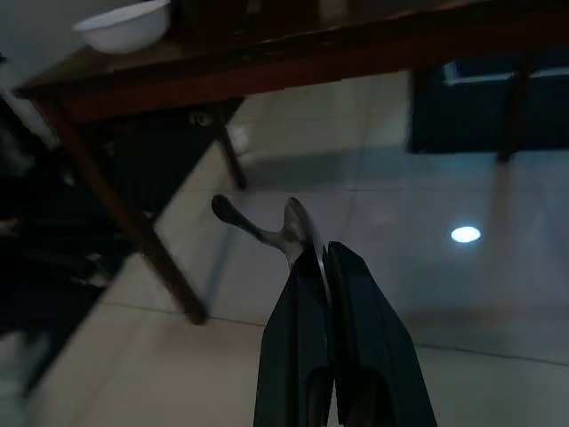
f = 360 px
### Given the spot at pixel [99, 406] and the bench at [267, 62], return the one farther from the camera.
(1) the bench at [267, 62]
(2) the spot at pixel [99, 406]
(2) the spot at pixel [99, 406]

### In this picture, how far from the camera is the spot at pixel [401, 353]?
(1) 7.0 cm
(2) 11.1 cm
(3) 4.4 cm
(1) 7.0 cm

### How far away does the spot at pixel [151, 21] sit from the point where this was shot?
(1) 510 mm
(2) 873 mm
(1) 510 mm

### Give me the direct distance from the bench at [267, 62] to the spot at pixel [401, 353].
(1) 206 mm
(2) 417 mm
(2) 417 mm

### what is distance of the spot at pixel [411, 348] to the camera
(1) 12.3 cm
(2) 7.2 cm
(2) 7.2 cm

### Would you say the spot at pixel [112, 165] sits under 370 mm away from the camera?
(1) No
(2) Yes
(1) No

